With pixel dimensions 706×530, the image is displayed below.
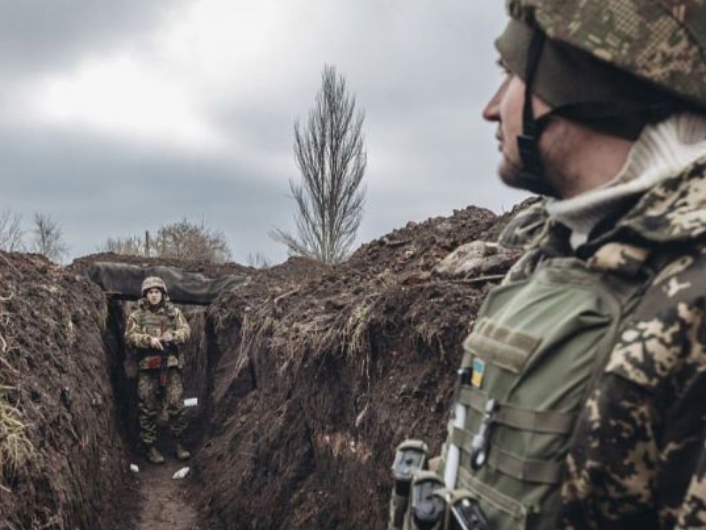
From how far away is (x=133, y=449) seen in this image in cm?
1130

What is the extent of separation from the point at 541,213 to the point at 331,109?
2405 cm

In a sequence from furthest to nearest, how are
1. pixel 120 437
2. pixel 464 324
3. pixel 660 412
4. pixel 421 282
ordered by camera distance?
pixel 120 437, pixel 421 282, pixel 464 324, pixel 660 412

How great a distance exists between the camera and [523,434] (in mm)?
1516

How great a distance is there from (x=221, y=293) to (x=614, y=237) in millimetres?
12639

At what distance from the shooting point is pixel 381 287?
6.26m

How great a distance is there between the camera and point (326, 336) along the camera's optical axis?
6.18 metres

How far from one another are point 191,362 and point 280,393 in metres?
5.95

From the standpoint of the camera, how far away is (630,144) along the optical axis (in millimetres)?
1594

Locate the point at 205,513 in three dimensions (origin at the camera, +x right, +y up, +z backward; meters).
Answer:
(-1.66, -2.80, -8.36)

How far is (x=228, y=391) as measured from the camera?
1086 cm

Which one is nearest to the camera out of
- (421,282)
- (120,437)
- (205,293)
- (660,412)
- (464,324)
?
(660,412)

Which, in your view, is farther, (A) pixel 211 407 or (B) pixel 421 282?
(A) pixel 211 407

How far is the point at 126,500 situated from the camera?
28.8 feet

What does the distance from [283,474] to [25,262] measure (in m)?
4.03

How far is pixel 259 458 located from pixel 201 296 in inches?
279

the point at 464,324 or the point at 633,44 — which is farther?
the point at 464,324

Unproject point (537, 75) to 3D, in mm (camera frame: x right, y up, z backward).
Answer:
(402, 414, -1671)

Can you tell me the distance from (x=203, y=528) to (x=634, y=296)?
755 centimetres

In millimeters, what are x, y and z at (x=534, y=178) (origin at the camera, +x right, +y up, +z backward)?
(413, 198, -1741)

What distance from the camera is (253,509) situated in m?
7.09

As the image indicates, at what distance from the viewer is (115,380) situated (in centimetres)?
1190

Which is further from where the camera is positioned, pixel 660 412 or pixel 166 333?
pixel 166 333
